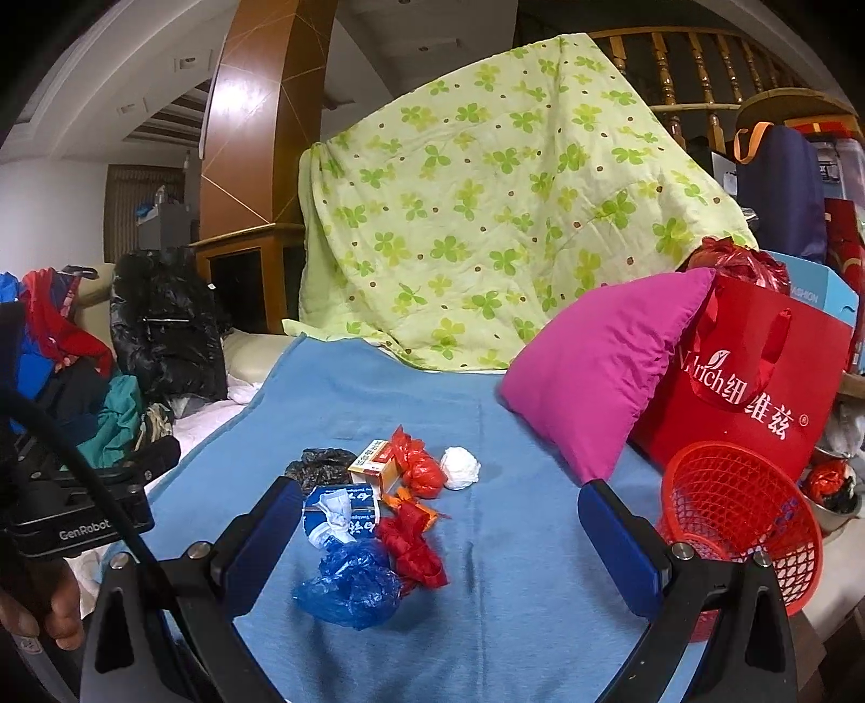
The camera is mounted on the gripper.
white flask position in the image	can't see any white flask
pink cushion pixel	(600,372)
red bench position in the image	not in view
the red wrapper at (414,546) z-depth	12.3 inches
blue plastic bag (x, y)	(349,587)
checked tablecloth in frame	no
